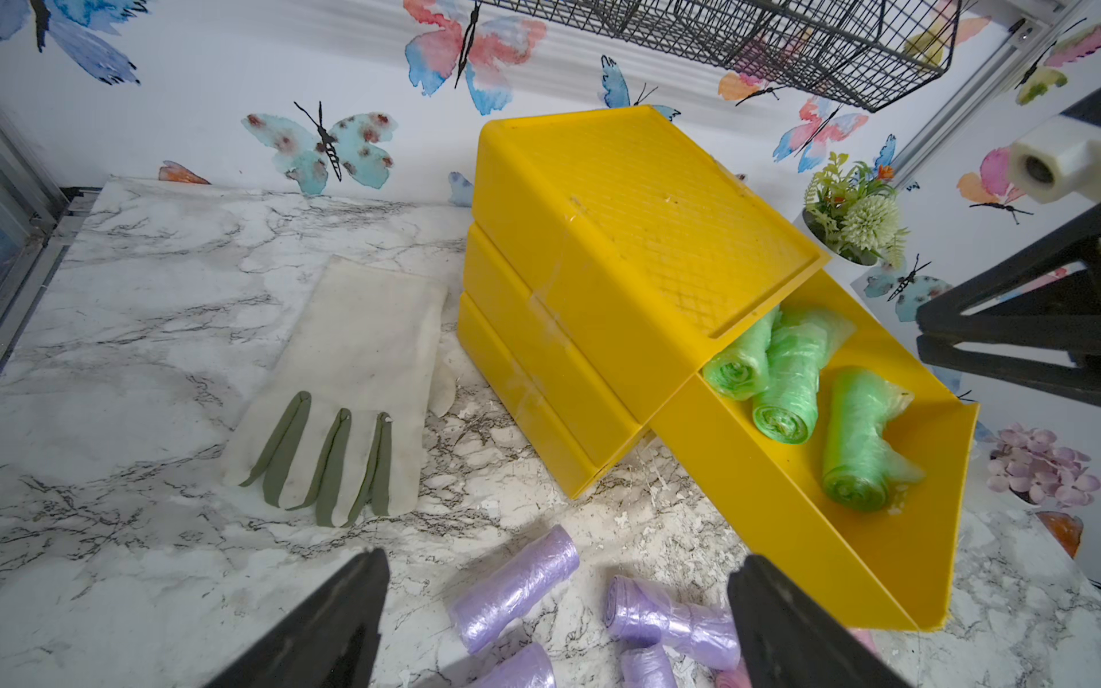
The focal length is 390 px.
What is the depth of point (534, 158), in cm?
24.5
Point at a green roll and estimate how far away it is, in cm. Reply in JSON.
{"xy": [866, 466], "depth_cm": 23.0}
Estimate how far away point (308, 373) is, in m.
0.353
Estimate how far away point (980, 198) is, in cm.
62.9
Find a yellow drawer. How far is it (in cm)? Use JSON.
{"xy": [594, 414], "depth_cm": 27.2}
